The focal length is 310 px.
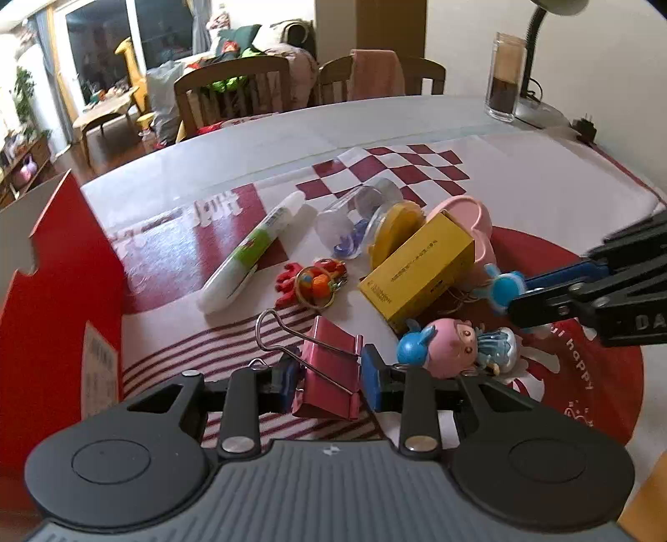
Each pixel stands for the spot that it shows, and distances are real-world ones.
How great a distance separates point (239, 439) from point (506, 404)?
0.073 meters

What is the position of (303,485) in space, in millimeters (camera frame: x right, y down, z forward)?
(-5, 37, 46)

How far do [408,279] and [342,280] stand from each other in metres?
0.059

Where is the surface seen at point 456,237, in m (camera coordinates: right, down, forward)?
(0.072, -0.023, 0.168)

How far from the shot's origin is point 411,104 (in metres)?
0.499

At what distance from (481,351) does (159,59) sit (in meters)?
5.018

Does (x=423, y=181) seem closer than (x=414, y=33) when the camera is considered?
Yes

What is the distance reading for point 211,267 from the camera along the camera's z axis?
236 mm

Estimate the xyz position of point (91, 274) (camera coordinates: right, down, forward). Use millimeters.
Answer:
(-166, -3, 171)

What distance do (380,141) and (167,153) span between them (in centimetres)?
31.3

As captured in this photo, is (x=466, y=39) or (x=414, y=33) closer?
(x=466, y=39)

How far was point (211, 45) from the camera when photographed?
3.150 metres

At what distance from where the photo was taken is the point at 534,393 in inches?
5.58

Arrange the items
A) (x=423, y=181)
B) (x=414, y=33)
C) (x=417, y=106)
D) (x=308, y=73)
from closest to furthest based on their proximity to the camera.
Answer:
(x=423, y=181), (x=417, y=106), (x=308, y=73), (x=414, y=33)

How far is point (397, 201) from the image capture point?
0.221 m

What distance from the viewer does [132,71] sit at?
2.880 metres

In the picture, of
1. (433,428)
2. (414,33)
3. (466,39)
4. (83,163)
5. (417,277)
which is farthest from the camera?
(83,163)

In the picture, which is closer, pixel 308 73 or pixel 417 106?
pixel 417 106

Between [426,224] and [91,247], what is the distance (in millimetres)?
232

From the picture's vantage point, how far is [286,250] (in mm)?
244

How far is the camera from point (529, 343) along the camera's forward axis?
0.167 metres

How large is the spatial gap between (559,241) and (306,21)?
2.039m

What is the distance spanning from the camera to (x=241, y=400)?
81 millimetres
